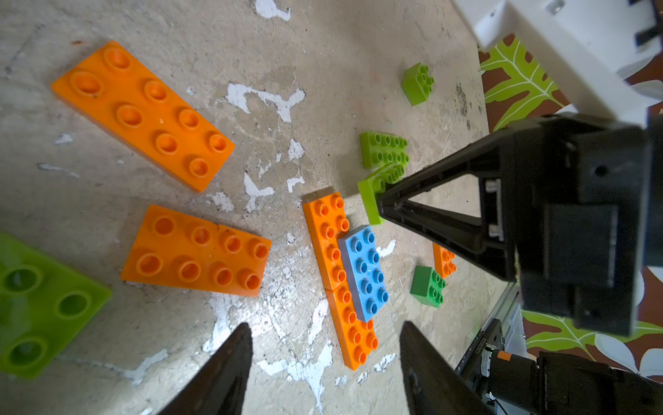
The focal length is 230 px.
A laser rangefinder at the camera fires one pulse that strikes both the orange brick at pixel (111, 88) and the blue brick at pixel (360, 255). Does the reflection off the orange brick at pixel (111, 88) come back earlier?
yes
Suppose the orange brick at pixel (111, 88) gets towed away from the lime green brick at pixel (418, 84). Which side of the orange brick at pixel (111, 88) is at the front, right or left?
left
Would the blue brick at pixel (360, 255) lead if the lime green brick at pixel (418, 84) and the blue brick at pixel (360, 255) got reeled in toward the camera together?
yes
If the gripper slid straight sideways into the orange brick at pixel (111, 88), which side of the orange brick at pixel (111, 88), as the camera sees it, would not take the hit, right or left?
left
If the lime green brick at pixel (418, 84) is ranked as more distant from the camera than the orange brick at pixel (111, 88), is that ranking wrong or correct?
correct
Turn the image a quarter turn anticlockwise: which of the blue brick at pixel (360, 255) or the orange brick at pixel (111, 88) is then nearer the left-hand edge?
the orange brick
